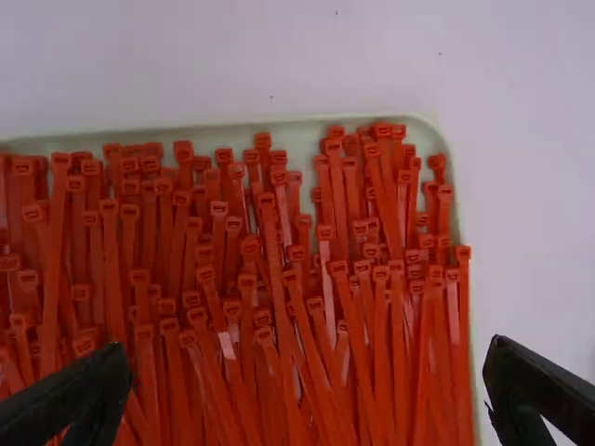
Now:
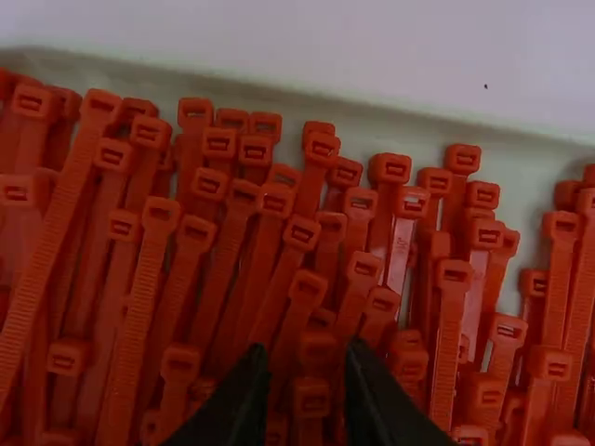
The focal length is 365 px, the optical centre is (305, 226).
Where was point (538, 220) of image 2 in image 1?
[313, 162]
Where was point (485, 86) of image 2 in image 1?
[271, 97]
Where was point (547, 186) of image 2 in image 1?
[315, 143]
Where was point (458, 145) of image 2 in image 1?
[257, 134]
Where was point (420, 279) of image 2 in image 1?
[253, 207]
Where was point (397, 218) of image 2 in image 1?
[231, 180]
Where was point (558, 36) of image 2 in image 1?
[303, 60]
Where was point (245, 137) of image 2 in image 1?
[142, 158]
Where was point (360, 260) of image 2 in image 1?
[215, 205]
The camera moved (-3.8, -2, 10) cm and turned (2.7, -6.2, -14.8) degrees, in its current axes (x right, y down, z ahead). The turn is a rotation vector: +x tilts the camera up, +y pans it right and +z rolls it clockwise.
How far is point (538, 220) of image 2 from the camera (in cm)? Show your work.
Match in image 1: (313, 162)
Lens distortion: small
Corrected for the turn = (313, 162) rotated by (-2.7, 6.2, 14.8) degrees = (366, 188)
Shift in x = 366 - 538 = -172 px
Pixels from centre = 366 - 305 = 61 px
Depth = (focal length * move right - pixels from centre * move ahead) / shift = (365 * (-3.8) - 61 * 10) / (-172) = (-1387 - 610) / (-172) = -1997 / (-172) = 11.6 cm
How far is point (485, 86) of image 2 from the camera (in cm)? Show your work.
Match in image 1: (271, 97)
Lens distortion: small
Corrected for the turn = (271, 97) rotated by (-2.7, 6.2, 14.8) degrees = (342, 117)
Shift in x = 342 - 485 = -143 px
Pixels from centre = 342 - 305 = 37 px
Depth = (focal length * move right - pixels from centre * move ahead) / shift = (365 * (-3.8) - 37 * 10) / (-143) = (-1387 - 370) / (-143) = -1757 / (-143) = 12.3 cm
